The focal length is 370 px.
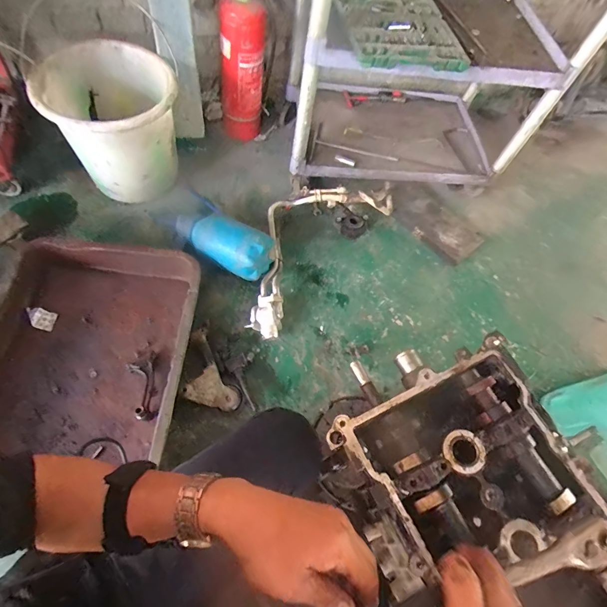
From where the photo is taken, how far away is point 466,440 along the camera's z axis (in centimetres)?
37.2

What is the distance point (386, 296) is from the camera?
3.530ft

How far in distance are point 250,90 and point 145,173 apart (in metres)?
0.426

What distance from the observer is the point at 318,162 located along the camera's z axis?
111.3 centimetres

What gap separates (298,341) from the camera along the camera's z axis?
95.9 cm

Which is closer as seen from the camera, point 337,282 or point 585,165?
point 337,282

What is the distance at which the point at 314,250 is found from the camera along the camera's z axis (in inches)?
43.74

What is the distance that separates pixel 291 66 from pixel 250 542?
1339 millimetres

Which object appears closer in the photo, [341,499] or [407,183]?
[341,499]

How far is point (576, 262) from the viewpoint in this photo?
4.058 ft

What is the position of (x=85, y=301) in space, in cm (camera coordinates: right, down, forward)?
(-53.7, -0.4, 90.0)

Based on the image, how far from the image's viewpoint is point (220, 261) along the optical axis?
37.45 inches

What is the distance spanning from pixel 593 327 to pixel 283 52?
1.292 metres

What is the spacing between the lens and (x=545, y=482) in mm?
344

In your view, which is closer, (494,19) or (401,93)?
(494,19)

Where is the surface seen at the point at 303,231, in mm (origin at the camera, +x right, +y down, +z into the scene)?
(-1, -223, 1132)

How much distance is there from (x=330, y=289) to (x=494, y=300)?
1.638 ft

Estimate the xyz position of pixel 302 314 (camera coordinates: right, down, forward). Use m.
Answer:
(-0.002, 0.030, 0.990)

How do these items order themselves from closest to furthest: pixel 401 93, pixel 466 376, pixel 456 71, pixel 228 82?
pixel 466 376 → pixel 456 71 → pixel 228 82 → pixel 401 93

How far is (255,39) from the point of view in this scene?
1.054m

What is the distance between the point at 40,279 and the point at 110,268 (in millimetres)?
148

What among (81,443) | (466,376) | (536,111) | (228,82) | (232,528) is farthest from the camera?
(228,82)

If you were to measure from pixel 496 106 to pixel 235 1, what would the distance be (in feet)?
3.960
